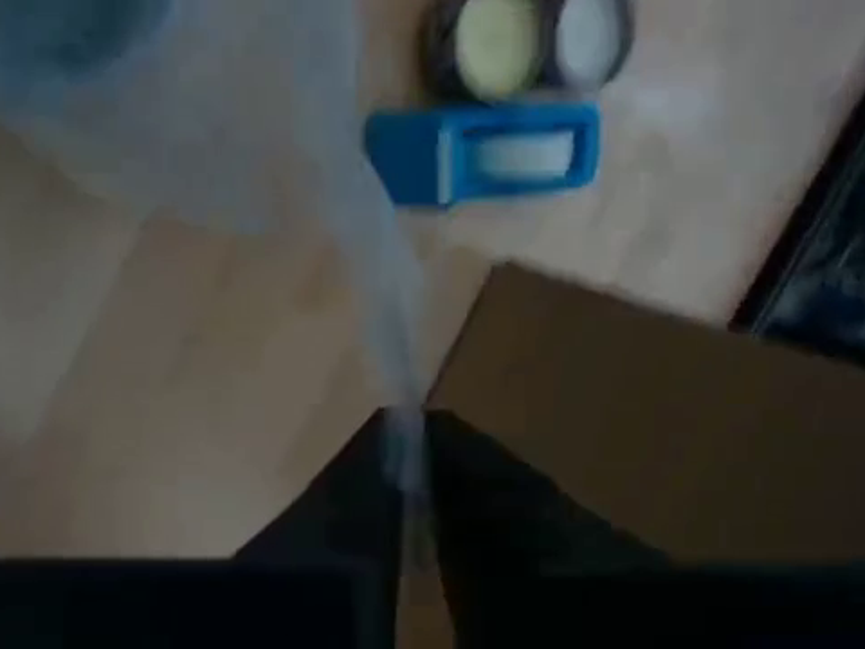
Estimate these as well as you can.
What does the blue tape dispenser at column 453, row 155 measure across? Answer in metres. 0.044 m
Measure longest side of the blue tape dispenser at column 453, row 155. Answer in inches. 4.8 in
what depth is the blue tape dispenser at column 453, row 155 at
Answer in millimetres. 269 mm
